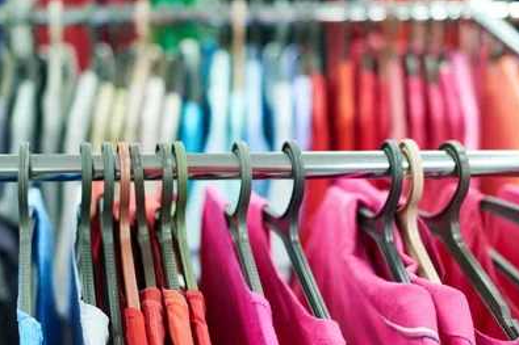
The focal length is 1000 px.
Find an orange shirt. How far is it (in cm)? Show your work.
Location: (507, 117)
Edges: (506, 55), (507, 182)
Apparent size = sqrt((507 - 506)^2 + (182 - 55)^2) = 127 px
Physical size: about 17.4 cm
Distance from the camera = focal length * physical size / apparent size = 1000 * 17.4 / 127 = 137.0 cm
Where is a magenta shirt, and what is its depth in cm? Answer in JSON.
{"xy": [384, 333], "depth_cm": 91.6}
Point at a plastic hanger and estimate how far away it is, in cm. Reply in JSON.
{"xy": [109, 255], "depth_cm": 94.3}
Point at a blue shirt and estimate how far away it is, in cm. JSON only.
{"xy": [59, 339], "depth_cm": 105.2}
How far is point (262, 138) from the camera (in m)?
1.353
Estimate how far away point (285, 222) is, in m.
0.999
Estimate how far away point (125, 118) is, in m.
1.330
